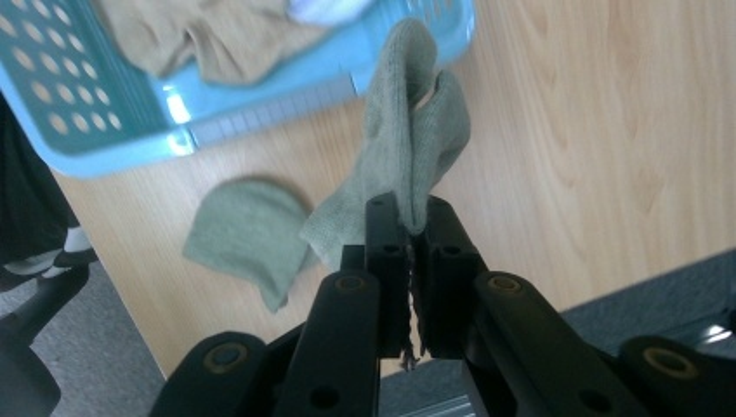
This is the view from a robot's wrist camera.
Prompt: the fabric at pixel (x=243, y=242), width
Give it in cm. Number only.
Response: 8.0

